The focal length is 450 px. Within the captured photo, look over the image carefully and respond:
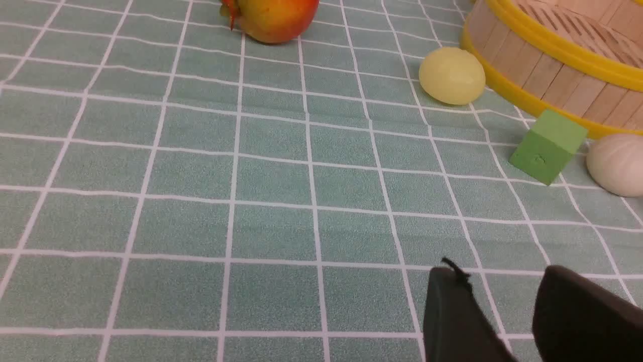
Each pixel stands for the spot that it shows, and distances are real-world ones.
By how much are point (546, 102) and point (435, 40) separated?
127 millimetres

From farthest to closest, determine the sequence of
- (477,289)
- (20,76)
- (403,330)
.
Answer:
(20,76)
(477,289)
(403,330)

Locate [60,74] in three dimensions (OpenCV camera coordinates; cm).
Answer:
(-16.7, -7.1, 29.0)

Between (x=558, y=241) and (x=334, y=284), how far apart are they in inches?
6.12

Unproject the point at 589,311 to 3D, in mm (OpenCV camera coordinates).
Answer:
(55, 26, 94)

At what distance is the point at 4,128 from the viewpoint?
248 millimetres

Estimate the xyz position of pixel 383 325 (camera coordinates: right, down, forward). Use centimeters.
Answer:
(2.8, 6.6, 21.5)

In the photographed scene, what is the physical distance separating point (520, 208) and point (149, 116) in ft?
0.80

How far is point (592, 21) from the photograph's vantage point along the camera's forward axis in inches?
19.99

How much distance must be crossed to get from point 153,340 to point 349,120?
0.655 ft

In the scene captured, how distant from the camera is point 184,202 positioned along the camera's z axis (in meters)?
0.24

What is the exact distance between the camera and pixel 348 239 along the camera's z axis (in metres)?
0.25

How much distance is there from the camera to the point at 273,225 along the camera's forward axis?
0.796ft

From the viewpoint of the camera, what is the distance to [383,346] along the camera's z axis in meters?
0.21

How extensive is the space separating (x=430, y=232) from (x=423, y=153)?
0.240 feet

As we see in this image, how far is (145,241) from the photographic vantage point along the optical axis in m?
0.22

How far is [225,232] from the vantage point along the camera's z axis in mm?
232

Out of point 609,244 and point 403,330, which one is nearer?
point 403,330

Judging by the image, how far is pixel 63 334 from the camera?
180 millimetres

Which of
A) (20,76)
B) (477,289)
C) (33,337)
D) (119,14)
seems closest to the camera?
(33,337)

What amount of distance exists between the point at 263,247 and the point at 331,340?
5.8 cm

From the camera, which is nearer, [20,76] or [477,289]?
[477,289]

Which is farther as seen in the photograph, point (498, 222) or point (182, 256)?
point (498, 222)
